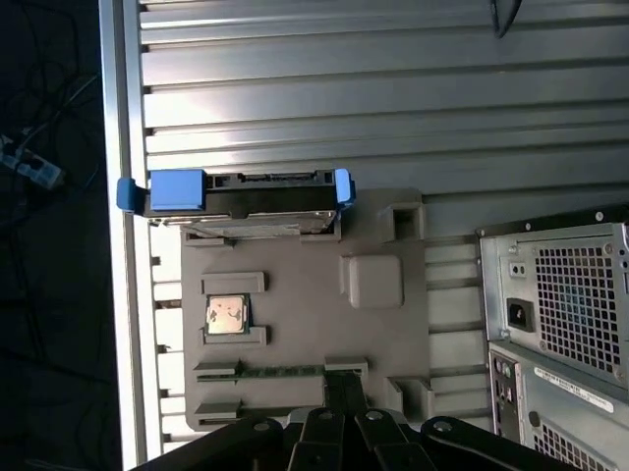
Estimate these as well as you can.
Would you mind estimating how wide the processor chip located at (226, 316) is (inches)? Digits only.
1.4
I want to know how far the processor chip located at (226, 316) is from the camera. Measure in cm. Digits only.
33.4
